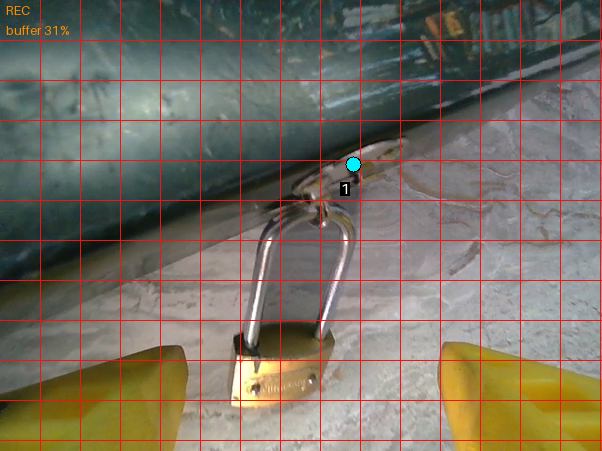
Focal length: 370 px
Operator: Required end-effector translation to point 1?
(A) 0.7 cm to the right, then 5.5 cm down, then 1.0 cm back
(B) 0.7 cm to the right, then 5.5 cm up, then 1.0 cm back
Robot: (B) 0.7 cm to the right, then 5.5 cm up, then 1.0 cm back
